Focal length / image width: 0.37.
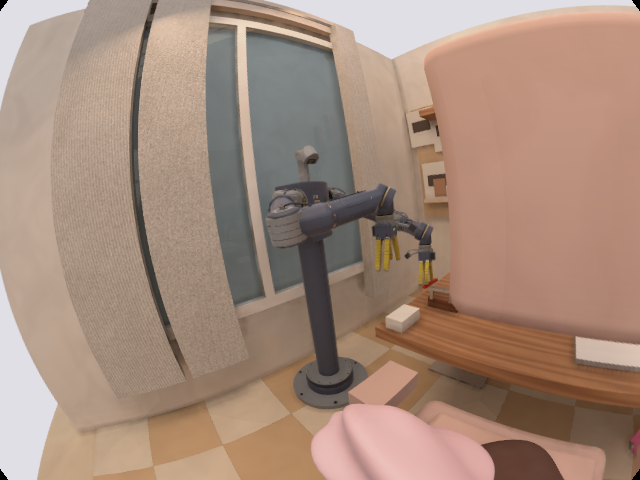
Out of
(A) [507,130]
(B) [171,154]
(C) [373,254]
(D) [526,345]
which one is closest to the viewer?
(A) [507,130]

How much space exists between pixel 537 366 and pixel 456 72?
31.95 inches

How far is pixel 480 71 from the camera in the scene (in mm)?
310

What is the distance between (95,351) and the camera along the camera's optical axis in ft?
2.55

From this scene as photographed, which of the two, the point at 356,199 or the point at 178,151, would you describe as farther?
the point at 178,151

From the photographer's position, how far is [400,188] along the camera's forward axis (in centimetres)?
250.2

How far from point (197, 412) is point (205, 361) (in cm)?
48.8

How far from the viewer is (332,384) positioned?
1.32 metres

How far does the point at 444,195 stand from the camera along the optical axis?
7.638 feet

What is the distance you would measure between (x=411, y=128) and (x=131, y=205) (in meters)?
2.79

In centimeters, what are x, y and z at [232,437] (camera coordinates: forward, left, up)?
(100.6, 52.5, -118.5)

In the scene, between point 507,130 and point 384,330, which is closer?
point 507,130

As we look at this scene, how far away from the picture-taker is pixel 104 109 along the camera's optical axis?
0.75 meters

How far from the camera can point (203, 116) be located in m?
1.11

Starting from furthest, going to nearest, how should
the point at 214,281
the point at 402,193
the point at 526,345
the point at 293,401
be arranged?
the point at 402,193 → the point at 293,401 → the point at 214,281 → the point at 526,345

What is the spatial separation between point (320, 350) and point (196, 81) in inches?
71.41

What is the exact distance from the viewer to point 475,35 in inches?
11.21

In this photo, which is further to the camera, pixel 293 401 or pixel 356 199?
pixel 293 401

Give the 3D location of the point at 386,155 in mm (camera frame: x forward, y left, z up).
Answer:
(2335, -703, 894)

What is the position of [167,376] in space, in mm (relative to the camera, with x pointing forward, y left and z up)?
(1038, 903, -809)

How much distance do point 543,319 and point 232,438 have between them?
1.57 meters

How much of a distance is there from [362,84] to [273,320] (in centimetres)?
217.5

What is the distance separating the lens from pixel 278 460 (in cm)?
85.8
